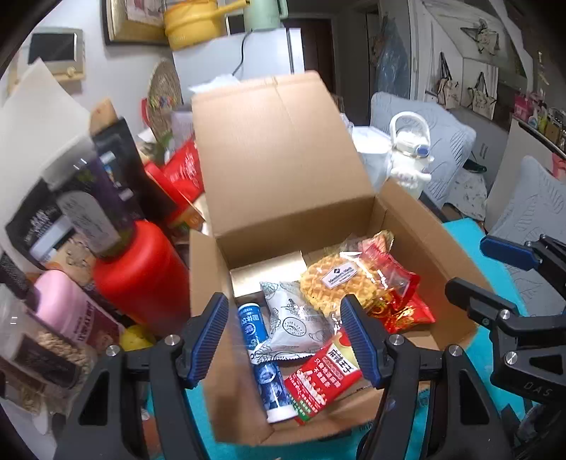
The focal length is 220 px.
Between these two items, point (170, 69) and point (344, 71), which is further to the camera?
point (344, 71)

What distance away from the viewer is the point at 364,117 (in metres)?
2.512

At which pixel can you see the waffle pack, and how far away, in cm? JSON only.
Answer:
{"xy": [334, 283], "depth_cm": 21.9}

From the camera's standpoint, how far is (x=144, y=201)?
0.235 meters

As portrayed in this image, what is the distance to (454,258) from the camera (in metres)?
0.179

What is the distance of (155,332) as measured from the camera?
223 millimetres

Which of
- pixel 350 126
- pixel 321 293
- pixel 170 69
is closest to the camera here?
pixel 321 293

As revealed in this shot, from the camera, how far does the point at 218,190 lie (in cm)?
26.8

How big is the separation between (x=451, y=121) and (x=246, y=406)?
73.4 centimetres

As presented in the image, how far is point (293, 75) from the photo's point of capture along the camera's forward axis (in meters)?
0.306

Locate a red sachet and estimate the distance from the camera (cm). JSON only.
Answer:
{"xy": [322, 375], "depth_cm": 18.6}

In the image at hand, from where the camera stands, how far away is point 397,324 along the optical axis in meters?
0.222

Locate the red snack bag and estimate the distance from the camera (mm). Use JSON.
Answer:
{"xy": [396, 293], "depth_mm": 224}

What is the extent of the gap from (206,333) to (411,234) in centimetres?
25.5

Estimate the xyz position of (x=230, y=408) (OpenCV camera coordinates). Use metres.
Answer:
(-0.038, 0.123, 0.120)

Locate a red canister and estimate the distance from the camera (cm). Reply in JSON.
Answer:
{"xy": [142, 276], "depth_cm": 16.8}

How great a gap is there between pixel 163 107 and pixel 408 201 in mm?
555

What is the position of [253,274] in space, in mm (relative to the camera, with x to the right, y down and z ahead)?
(-37, 45, 280)

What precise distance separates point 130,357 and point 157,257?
138 millimetres

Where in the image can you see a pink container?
(63,308)

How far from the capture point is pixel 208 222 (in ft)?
0.997

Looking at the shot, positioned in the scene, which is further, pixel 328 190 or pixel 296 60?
pixel 296 60

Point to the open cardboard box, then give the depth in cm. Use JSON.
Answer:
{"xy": [417, 226], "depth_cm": 22.7}
